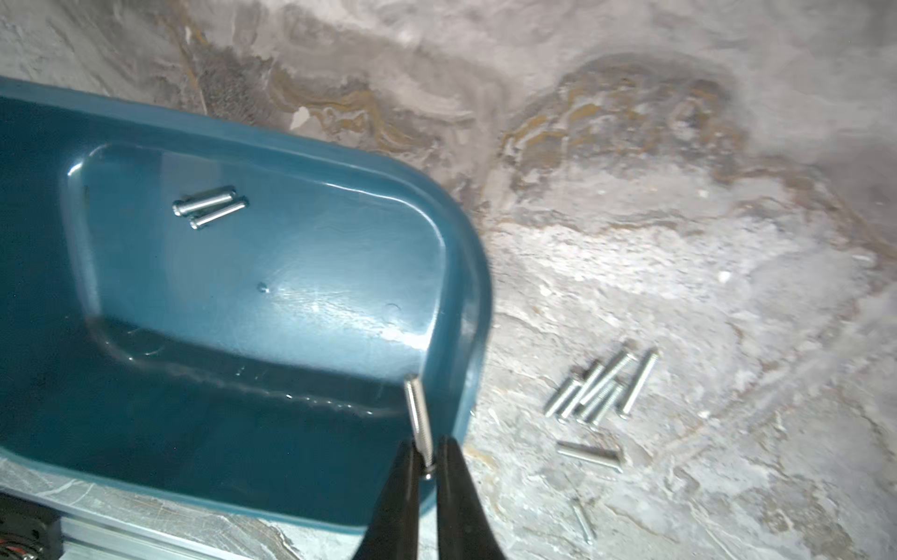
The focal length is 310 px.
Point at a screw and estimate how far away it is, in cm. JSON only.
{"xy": [182, 206], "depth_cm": 17.1}
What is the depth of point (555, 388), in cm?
19.7
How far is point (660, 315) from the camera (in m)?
0.179
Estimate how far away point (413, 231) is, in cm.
17.1
